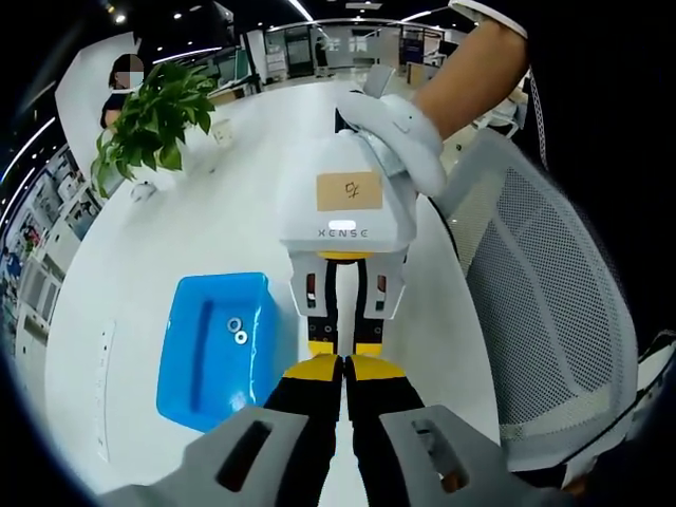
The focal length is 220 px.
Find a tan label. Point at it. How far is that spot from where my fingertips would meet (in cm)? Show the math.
Where the fingertips would meet: pixel (349, 359), depth ≈ 11.6 cm
Tan label: pixel (341, 190), depth ≈ 8.4 cm
Ahead = object depth - fingertip depth = 8.4 - 11.6 = -3.2 cm
Right of the fingertips ≈ -0.4 cm
Down from the fingertips ≈ -8.3 cm
Straight-line distance = √(ahead² + right² + down²) = √((-3.2)² + (-0.4)² + (-8.3)²) = 8.9 cm
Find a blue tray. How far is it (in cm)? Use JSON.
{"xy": [214, 375], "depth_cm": 19.7}
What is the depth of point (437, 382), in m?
0.188
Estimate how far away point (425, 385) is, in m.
0.189
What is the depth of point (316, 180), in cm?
8.5
